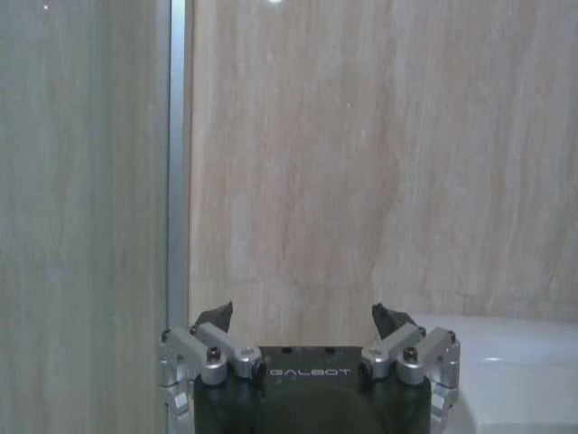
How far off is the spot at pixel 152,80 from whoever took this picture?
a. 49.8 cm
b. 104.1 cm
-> a. 49.8 cm
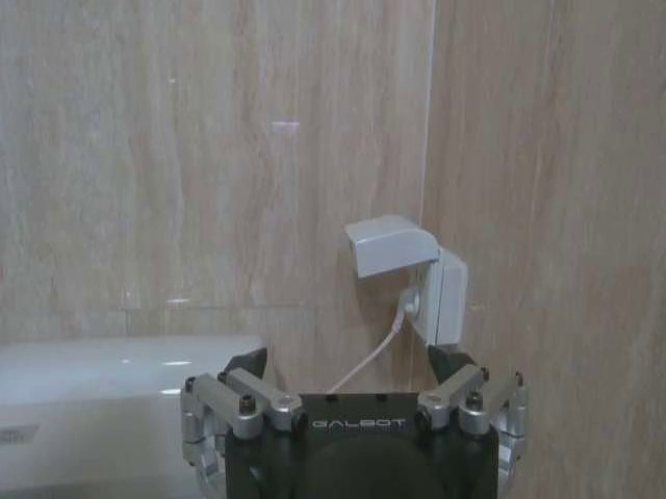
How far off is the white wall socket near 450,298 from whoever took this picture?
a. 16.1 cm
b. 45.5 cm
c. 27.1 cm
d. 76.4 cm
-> b. 45.5 cm
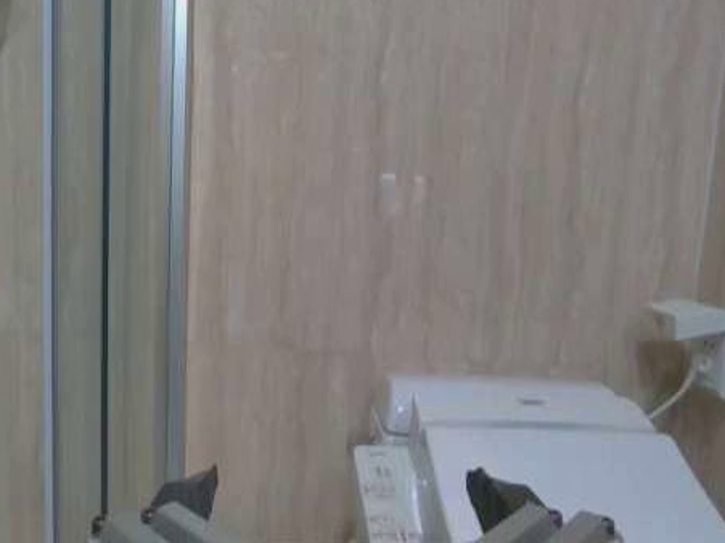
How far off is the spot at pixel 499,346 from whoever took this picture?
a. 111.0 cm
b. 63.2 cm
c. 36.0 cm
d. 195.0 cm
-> a. 111.0 cm
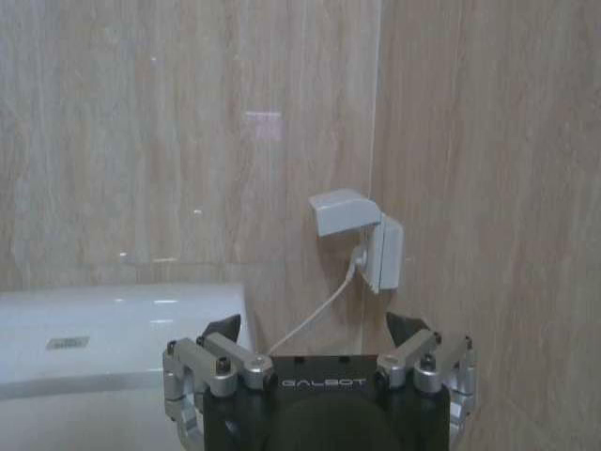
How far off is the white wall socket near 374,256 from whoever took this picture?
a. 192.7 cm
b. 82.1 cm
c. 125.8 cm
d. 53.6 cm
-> d. 53.6 cm
